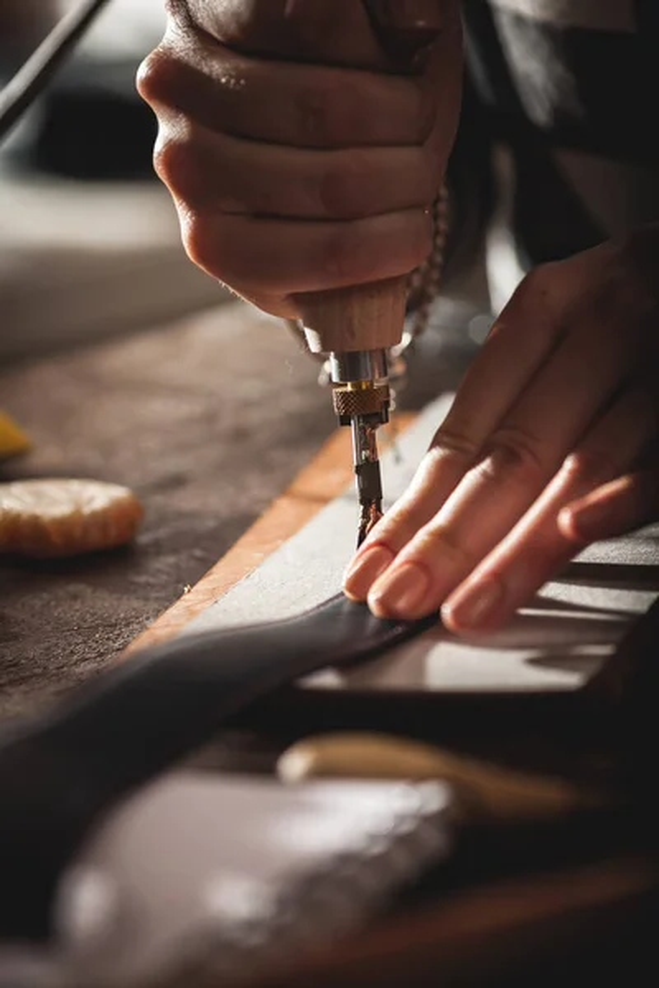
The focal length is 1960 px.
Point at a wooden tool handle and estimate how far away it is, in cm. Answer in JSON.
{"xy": [355, 316], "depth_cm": 47.5}
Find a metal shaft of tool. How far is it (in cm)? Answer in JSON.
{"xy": [366, 476], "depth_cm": 50.3}
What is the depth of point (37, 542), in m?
0.582
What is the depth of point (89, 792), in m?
0.377
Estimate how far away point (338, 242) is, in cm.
46.8
